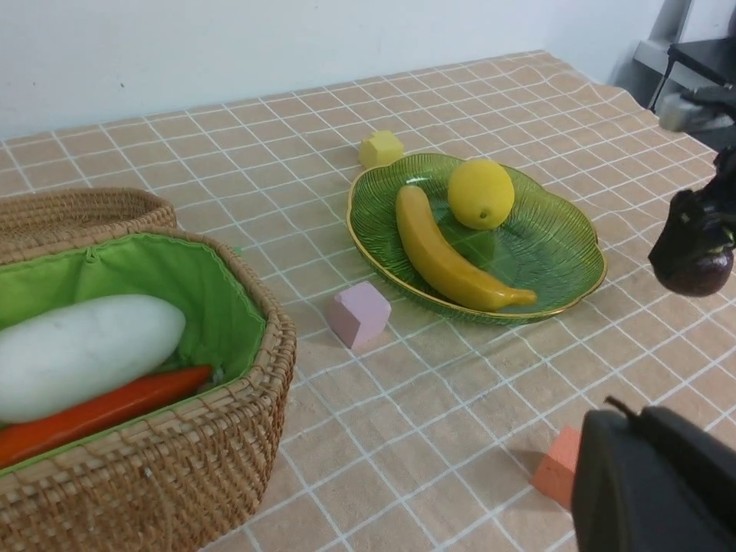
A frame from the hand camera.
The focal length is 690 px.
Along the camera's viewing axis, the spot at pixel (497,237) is 74 cm out.
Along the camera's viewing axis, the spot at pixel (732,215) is 51 cm out.
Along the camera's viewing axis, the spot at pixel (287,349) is 40 cm out.
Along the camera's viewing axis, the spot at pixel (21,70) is 69 cm out.
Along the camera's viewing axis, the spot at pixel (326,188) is 76 cm out.
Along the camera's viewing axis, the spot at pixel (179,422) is 34 cm out.
